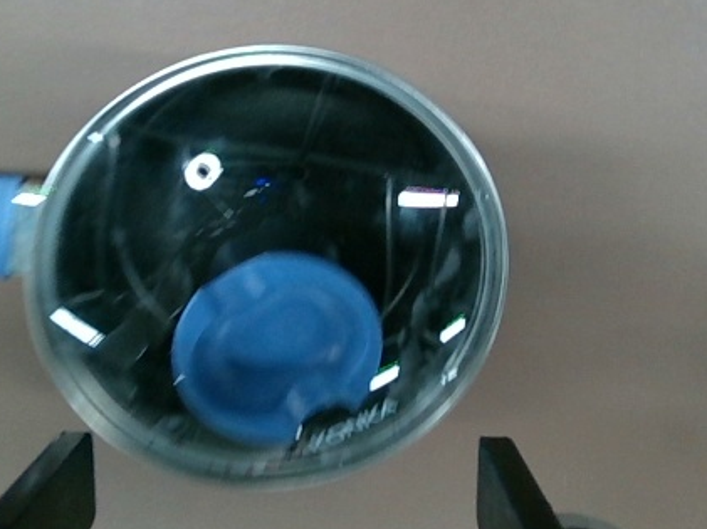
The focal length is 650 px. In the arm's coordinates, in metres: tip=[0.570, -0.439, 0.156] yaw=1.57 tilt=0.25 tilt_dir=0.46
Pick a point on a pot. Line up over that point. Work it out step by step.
Pot: at (274, 261)
Spot straight below the gripper: (279, 348)
Offset right in the picture ≈ -0.001 m
Offset up in the picture ≈ 0.027 m
Picture right, in the arm's axes = (cos(yaw), sin(yaw)) = (cos(1.57), sin(1.57)) = (0.001, 1.000)
Picture up, in the arm's axes = (-sin(yaw), cos(yaw)) = (-1.000, 0.001)
Move = offset right × picture right + offset up × picture up = -0.001 × (0.001, 1.000) + 0.027 × (-1.000, 0.001) = (-0.027, -0.001) m
New position = tip + move = (0.570, -0.439) + (-0.027, -0.001) = (0.543, -0.440) m
Distance to move = √((-0.027)² + (-0.001)²) = 0.027 m
Lined up before moving (within 0.02 m)? 0.027 ≥ 0.02, so no
